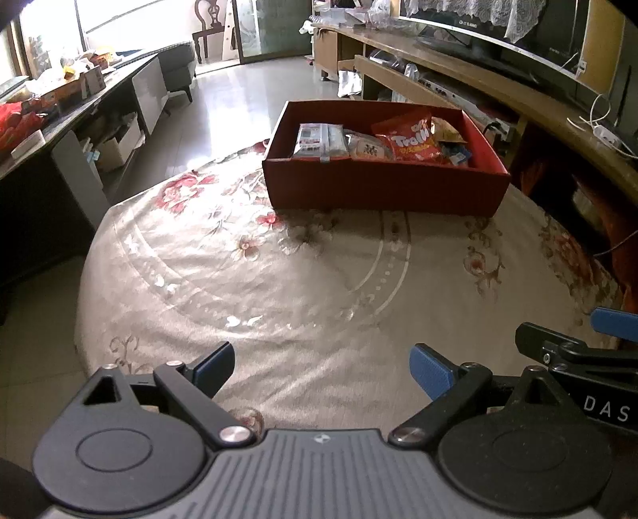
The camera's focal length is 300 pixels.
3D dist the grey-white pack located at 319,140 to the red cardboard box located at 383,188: 91mm
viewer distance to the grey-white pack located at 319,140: 311mm
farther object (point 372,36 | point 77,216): Point 372,36
